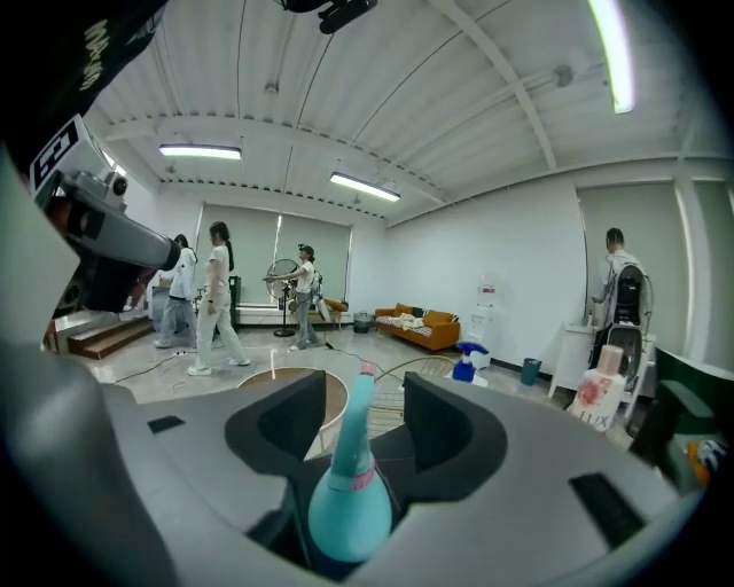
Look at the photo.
- How much further from the lens than the spot at 494,383 is the spot at 306,343? Use m. Use a full sentence.
- With the spot at 494,383 set to zero depth, the spot at 306,343 sits at 0.93 m.
- Tell me the distance from the viewpoint to the spot at 492,253. Use m. Use a full sentence.
- The z-distance from the camera to the spot at 492,253 is 2.24 m.
- in the picture how much farther away the spot at 334,220 is than the spot at 494,349
Use m. Use a full sentence.
- Seen from the camera, the spot at 334,220 lies further off than the spot at 494,349 by about 1.69 m.
- In this picture, how far from the camera is the spot at 263,156? Use m. Use a full sentence.
- The spot at 263,156 appears at a camera distance of 1.94 m.
